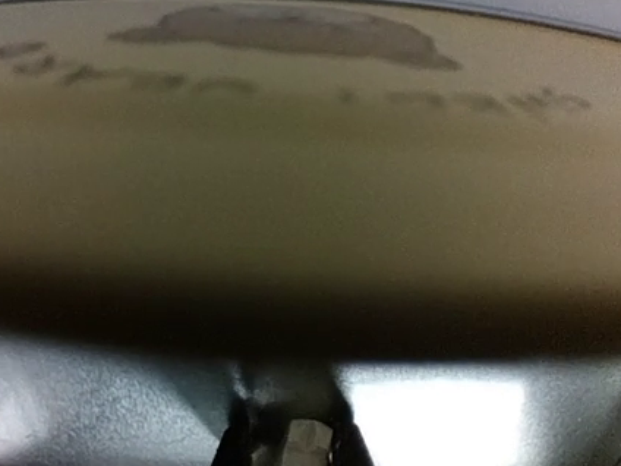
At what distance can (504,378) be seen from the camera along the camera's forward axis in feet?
0.306

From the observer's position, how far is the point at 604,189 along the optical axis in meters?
0.072

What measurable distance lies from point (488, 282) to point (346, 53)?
44 mm

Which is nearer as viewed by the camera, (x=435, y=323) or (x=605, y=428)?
(x=435, y=323)

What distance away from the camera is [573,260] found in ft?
0.259

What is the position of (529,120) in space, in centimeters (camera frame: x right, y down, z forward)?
(3.1, -1.5, 6.6)

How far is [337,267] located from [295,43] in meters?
0.035

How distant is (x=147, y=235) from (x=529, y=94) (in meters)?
0.060

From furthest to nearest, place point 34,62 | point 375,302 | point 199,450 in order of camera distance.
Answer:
point 199,450 → point 375,302 → point 34,62

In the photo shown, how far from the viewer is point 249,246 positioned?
7.6cm

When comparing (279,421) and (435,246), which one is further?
(279,421)

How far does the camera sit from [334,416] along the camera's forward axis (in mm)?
97

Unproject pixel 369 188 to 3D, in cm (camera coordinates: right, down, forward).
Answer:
(0.8, -0.6, 7.1)

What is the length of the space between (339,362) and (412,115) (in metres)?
0.047

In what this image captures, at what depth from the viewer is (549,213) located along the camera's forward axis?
7.4 centimetres

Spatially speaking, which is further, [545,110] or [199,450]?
[199,450]

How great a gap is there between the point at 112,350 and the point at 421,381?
0.059 meters

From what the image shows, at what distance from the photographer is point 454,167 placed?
7.0cm

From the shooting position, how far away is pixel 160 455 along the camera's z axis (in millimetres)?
107

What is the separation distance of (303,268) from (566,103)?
0.047 metres

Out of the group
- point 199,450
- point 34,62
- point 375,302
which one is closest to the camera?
point 34,62

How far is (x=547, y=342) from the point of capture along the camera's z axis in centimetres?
8.8

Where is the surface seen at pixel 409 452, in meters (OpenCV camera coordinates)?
(0.022, 0.050, 0.106)
